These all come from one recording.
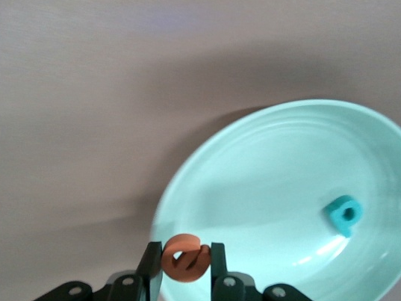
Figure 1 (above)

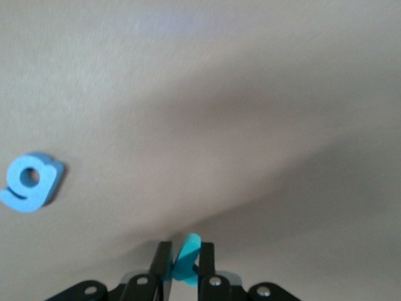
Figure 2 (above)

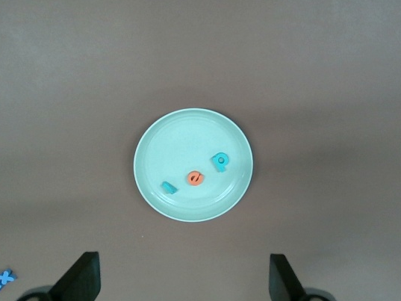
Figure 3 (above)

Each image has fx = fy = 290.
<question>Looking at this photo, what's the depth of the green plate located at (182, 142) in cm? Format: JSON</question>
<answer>{"value_cm": 49.1}</answer>
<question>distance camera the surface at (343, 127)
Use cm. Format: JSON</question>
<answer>{"value_cm": 50.3}</answer>
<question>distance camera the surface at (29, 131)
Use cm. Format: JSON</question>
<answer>{"value_cm": 47.4}</answer>
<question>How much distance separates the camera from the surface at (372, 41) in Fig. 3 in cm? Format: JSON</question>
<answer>{"value_cm": 46.7}</answer>
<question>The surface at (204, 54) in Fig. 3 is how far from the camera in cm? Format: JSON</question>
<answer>{"value_cm": 45.8}</answer>
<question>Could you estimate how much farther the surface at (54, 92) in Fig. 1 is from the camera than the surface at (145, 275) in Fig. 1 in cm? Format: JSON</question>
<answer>{"value_cm": 4.8}</answer>
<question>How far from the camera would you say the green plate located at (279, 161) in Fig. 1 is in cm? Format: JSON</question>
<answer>{"value_cm": 19.9}</answer>
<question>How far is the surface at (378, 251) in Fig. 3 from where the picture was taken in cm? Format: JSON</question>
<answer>{"value_cm": 57.7}</answer>
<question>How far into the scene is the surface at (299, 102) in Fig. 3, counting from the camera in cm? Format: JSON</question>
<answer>{"value_cm": 48.7}</answer>
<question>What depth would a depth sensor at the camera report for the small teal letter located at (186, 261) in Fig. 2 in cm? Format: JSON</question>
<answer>{"value_cm": 14.9}</answer>
